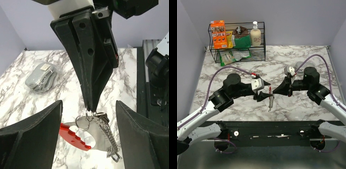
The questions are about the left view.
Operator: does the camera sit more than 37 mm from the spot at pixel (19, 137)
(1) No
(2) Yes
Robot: (2) Yes
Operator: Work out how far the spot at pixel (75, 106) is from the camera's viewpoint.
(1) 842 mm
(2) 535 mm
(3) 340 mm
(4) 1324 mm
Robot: (2) 535 mm
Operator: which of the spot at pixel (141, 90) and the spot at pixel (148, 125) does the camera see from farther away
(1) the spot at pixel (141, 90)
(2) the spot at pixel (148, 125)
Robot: (1) the spot at pixel (141, 90)
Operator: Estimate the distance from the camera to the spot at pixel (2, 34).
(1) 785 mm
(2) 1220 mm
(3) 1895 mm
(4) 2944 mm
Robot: (1) 785 mm
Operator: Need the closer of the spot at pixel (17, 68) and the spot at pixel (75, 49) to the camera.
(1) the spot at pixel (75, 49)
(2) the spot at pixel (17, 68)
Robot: (1) the spot at pixel (75, 49)
